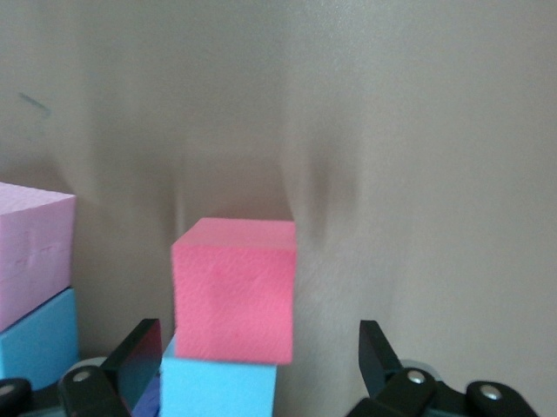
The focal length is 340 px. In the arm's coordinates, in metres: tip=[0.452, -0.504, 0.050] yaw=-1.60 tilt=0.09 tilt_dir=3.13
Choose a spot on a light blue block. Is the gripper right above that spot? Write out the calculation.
Light blue block: at (200, 388)
Spot straight below the gripper: (260, 339)
Offset right in the image ~ -0.029 m
Offset up in the image ~ -0.022 m
Image right, in the arm's axes = (cos(yaw), sin(yaw)) = (cos(-1.60), sin(-1.60)) = (-0.029, -1.000)
Image up, in the arm's axes = (-sin(yaw), cos(yaw)) = (1.000, -0.029)
Move = offset right * image right + offset up * image up = -0.029 * (-0.029, -1.000) + (-0.022) * (1.000, -0.029) = (-0.021, 0.030) m
Goal = tip + move = (0.452, -0.504) + (-0.021, 0.030) = (0.431, -0.474) m
Length of the move = sqrt((-0.021)**2 + 0.030**2) = 0.037 m
Lined up (within 0.02 m)? 0.037 >= 0.02, so no
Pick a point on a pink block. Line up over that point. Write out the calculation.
Pink block: at (232, 264)
Spot straight below the gripper: (260, 339)
Offset right in the image ~ -0.010 m
Offset up in the image ~ 0.043 m
Image right, in the arm's axes = (cos(yaw), sin(yaw)) = (cos(-1.60), sin(-1.60)) = (-0.029, -1.000)
Image up, in the arm's axes = (-sin(yaw), cos(yaw)) = (1.000, -0.029)
Move = offset right * image right + offset up * image up = -0.010 * (-0.029, -1.000) + 0.043 * (1.000, -0.029) = (0.043, 0.009) m
Goal = tip + move = (0.452, -0.504) + (0.043, 0.009) = (0.495, -0.495) m
Length of the move = sqrt(0.043**2 + 0.009**2) = 0.044 m
Lined up before the move (within 0.02 m)? 0.044 >= 0.02, so no
